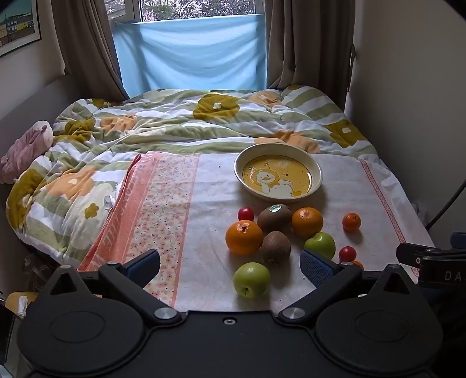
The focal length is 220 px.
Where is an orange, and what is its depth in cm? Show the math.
Position in the image: (243, 236)
Opposite edges: (225, 237), (263, 237)
Size in pixels = 263 − 225 = 38 px
True size ≈ 6.1 cm
Depth = focal length × true size ÷ size in pixels = 220 × 6.1 ÷ 38 = 35.3 cm
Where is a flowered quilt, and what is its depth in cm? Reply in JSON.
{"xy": [58, 205], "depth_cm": 67.2}
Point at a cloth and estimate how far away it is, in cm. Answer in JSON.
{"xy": [309, 34], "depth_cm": 98.0}
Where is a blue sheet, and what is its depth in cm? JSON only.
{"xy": [209, 53], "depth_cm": 134.1}
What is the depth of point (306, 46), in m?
1.036
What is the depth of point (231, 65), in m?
1.410
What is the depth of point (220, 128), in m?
0.982
